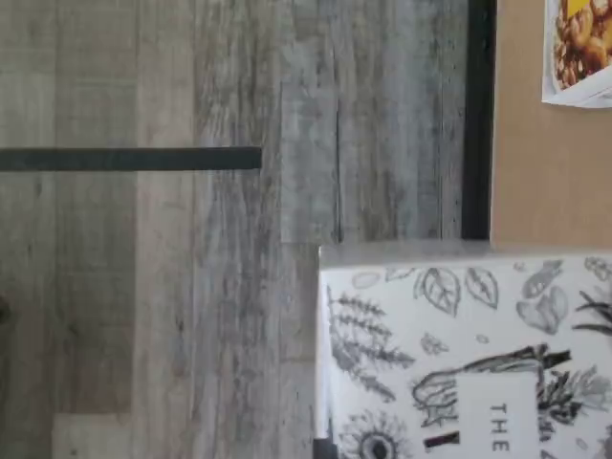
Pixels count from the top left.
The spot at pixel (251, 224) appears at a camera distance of 476 millimetres.
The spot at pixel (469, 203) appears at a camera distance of 474 millimetres.
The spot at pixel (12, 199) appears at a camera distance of 473 millimetres.
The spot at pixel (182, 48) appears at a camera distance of 477 millimetres.
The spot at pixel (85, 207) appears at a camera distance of 474 millimetres.
